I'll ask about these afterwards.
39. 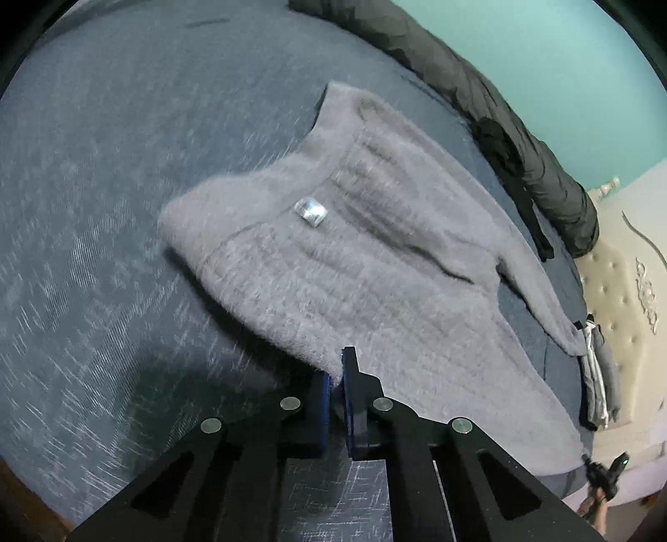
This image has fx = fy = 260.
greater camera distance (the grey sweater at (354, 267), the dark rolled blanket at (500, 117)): dark rolled blanket
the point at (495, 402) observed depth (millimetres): 225
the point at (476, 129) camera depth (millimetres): 640
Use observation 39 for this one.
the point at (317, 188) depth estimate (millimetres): 189
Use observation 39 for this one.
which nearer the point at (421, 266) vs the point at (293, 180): point at (293, 180)
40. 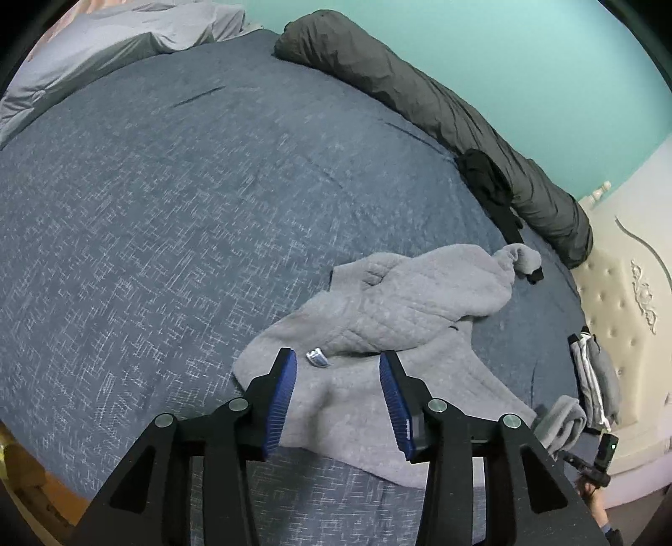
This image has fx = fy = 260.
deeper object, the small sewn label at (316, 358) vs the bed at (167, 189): bed
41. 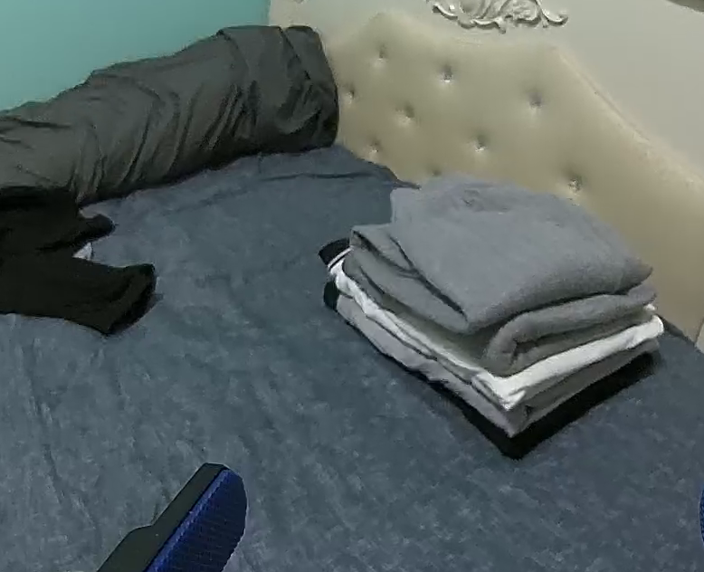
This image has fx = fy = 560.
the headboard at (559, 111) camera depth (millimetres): 721
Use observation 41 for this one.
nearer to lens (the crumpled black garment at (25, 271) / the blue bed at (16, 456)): blue bed
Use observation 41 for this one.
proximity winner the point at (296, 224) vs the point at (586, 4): point at (586, 4)
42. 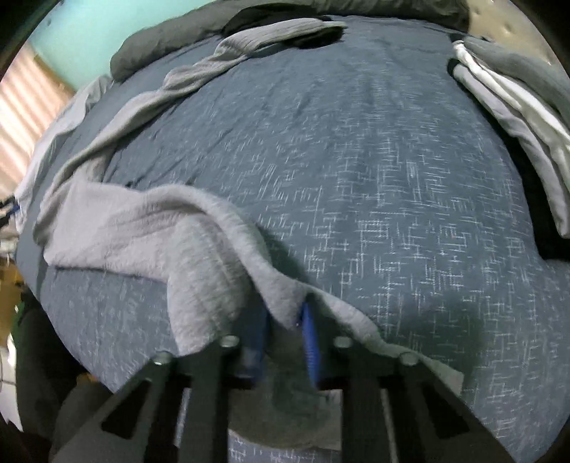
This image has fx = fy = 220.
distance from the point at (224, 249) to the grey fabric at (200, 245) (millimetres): 16
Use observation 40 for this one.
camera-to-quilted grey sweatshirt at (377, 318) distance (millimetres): 222
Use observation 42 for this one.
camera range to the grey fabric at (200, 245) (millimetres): 132
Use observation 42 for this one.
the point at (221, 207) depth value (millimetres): 139
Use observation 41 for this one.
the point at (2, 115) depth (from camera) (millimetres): 1006
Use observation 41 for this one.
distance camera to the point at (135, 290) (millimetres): 746
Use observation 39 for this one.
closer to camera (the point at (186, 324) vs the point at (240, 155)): point at (186, 324)
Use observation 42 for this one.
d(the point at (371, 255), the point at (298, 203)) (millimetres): 70
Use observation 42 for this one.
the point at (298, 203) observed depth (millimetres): 175
